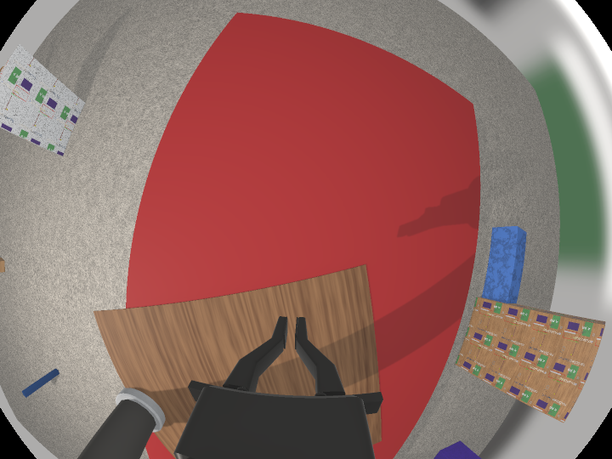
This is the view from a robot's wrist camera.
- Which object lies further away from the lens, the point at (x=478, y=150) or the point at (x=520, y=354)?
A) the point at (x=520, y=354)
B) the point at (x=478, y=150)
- A
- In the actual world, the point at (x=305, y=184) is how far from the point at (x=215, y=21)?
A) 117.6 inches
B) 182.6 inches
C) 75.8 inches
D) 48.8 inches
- C
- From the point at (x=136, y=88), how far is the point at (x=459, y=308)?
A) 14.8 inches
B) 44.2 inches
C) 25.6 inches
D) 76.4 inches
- D
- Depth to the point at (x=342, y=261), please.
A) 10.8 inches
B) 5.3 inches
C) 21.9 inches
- A
